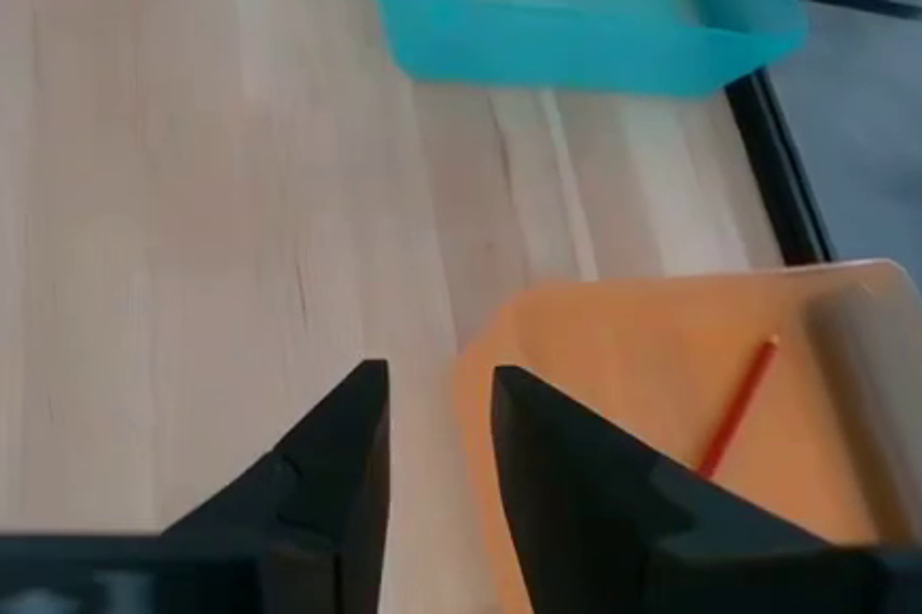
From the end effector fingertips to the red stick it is 36.2 centimetres.
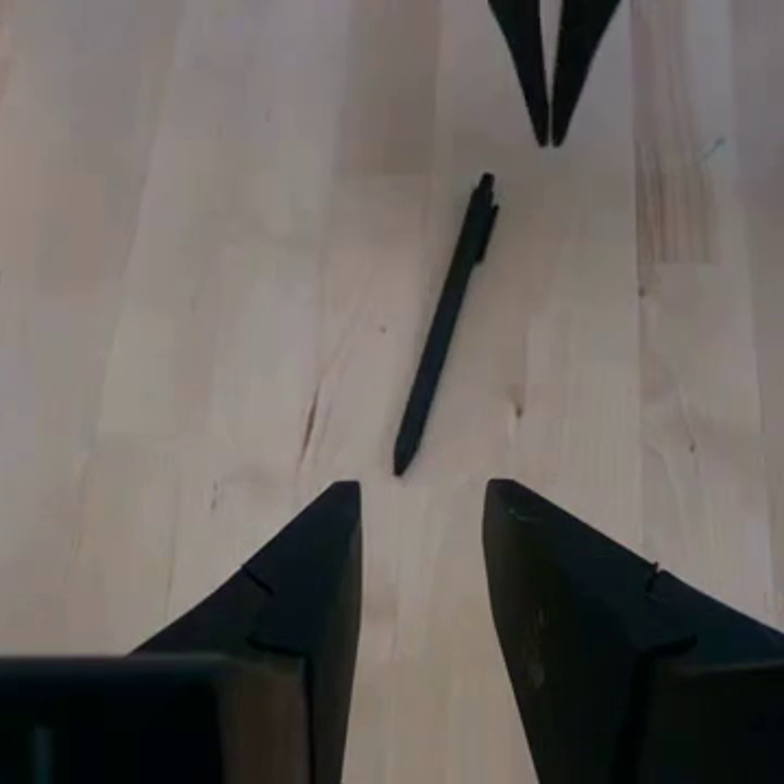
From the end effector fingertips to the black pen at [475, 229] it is 23.6 centimetres.
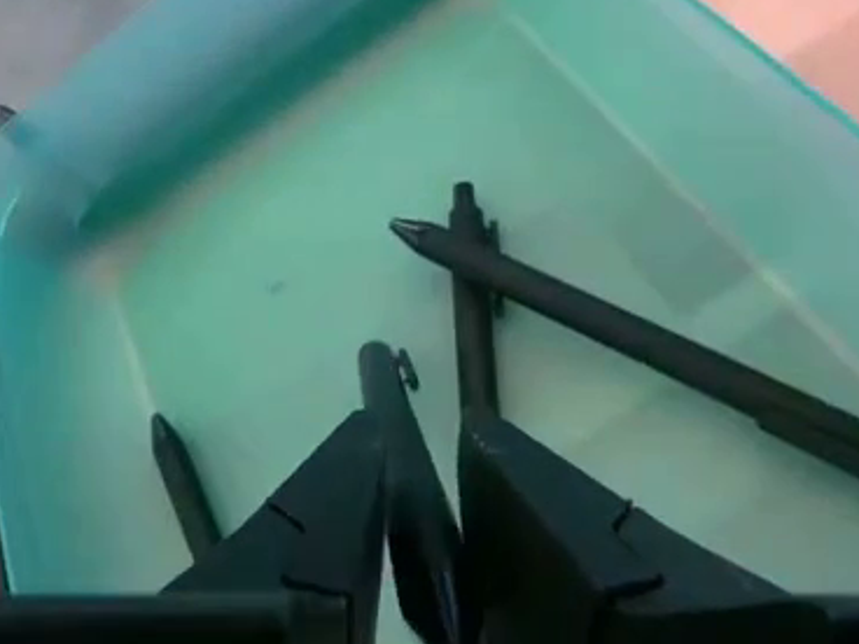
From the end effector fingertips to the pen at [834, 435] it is 10.4 centimetres.
